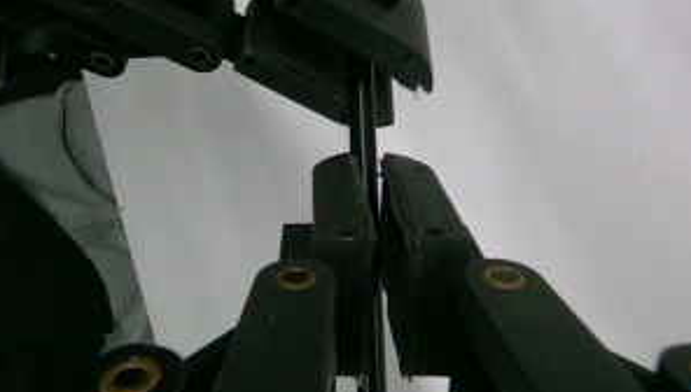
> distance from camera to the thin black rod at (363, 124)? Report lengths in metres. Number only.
0.100
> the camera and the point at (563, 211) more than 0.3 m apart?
no
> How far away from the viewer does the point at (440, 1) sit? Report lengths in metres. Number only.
0.208
